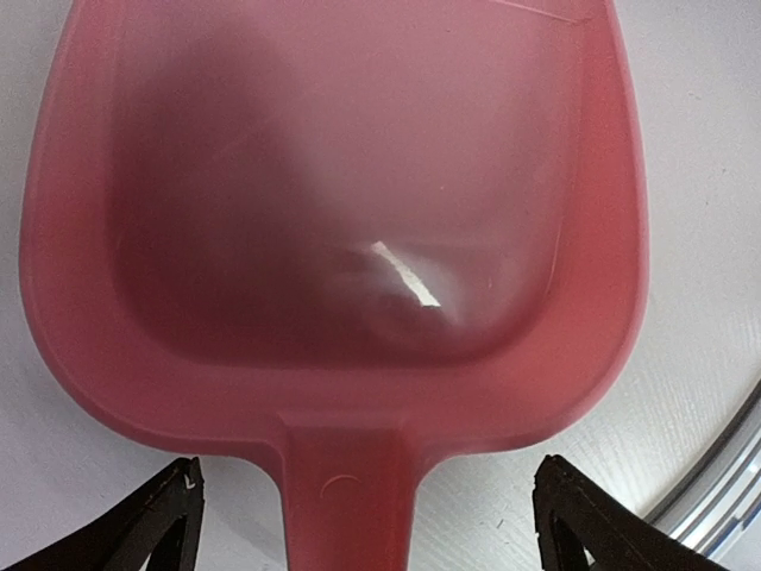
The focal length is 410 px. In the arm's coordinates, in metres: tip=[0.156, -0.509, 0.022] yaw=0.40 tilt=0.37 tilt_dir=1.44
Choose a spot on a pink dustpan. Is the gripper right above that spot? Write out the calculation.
Pink dustpan: pixel (334, 238)
Going straight down, the gripper lands at: (368, 487)
Offset right in the picture ≈ -0.007 m
Offset up in the picture ≈ 0.061 m
Picture right, in the arm's axes = (cos(yaw), sin(yaw)) = (cos(0.40), sin(0.40)) = (0.921, 0.389)
Picture up, in the arm's axes = (-sin(yaw), cos(yaw)) = (-0.389, 0.921)
Move = offset right · picture right + offset up · picture up = -0.007 · (0.921, 0.389) + 0.061 · (-0.389, 0.921) = (-0.030, 0.053) m
New position = tip + move = (0.156, -0.509) + (-0.030, 0.053) = (0.126, -0.456) m
Length of the move = √((-0.030)² + 0.053²) = 0.061 m
Lined up (within 0.02 m)? 0.061 ≥ 0.02, so no
